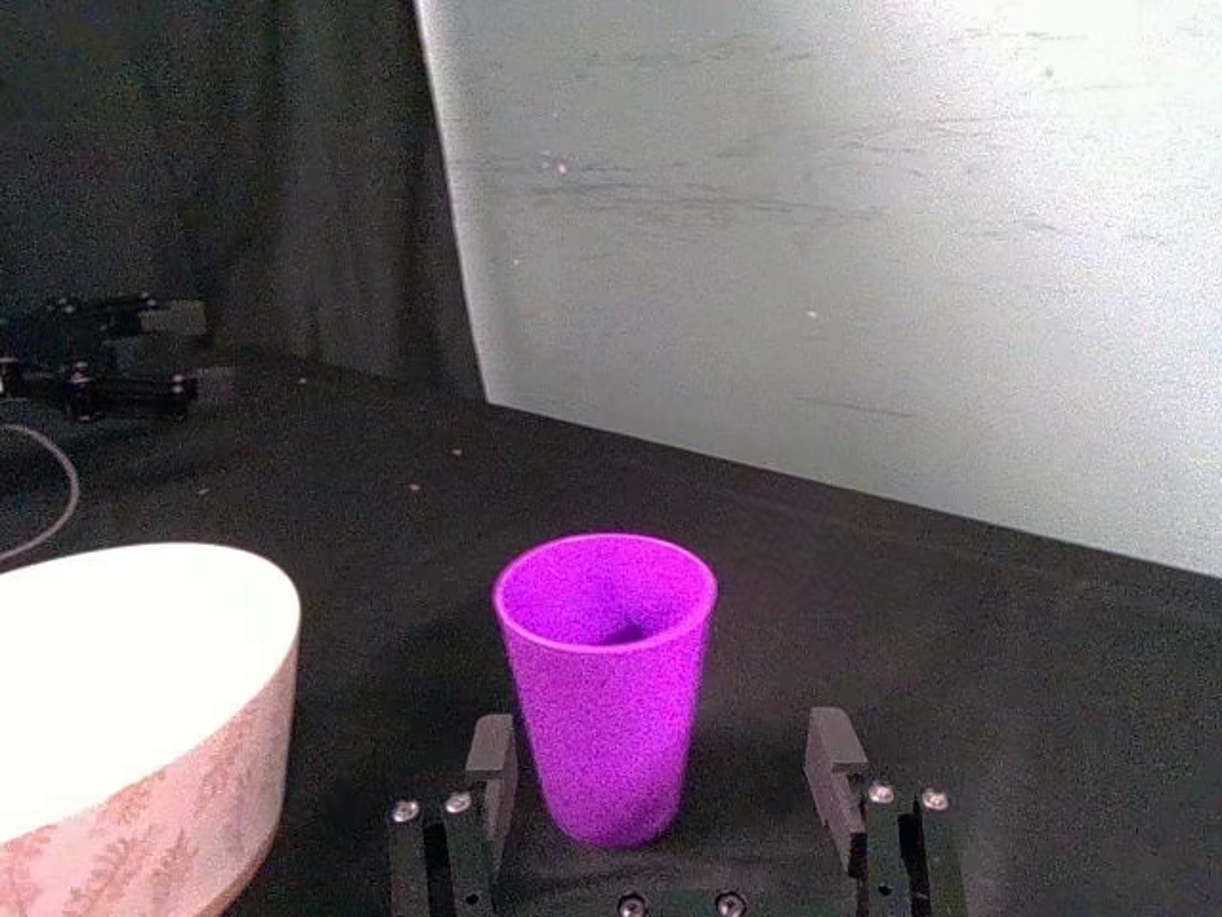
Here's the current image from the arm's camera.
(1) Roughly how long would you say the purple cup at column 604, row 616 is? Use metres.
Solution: 0.097 m
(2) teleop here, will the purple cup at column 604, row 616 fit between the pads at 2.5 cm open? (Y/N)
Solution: N
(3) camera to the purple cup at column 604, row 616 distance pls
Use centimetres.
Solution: 26.0 cm
